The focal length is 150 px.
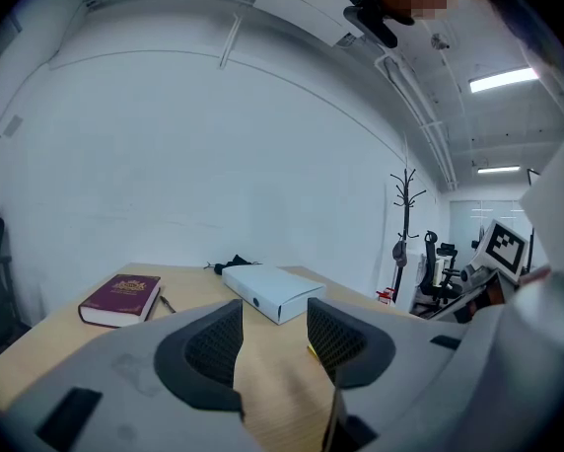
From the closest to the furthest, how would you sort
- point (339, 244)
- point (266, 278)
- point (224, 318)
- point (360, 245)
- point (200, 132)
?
point (224, 318) < point (266, 278) < point (200, 132) < point (339, 244) < point (360, 245)

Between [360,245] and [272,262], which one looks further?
[360,245]

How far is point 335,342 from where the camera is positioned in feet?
0.214

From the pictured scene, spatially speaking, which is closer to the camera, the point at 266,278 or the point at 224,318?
the point at 224,318

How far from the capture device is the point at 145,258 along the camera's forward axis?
554 millimetres

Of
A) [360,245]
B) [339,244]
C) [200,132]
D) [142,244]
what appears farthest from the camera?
[360,245]

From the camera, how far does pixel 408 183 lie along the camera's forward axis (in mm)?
1310

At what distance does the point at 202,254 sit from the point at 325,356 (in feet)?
2.489

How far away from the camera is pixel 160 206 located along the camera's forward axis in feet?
1.920

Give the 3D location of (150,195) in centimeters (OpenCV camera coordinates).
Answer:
(-62.9, -14.7, 55.9)

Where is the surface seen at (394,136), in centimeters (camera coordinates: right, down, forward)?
(162.1, -126.2, 167.1)

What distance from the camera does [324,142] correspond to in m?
1.036

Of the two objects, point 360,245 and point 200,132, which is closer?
point 200,132

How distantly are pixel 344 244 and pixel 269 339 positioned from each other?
41.01 inches

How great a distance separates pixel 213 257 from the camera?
2.355 feet

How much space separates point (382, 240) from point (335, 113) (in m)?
1.342

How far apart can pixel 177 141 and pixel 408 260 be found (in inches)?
96.18

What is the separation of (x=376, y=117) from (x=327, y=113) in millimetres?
948

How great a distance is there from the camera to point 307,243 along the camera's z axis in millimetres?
985

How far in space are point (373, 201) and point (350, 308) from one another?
1.566 m

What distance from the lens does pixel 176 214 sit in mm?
625

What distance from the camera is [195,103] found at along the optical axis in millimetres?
614

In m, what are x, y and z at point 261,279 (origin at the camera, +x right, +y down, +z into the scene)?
(-0.065, 0.178, 0.472)
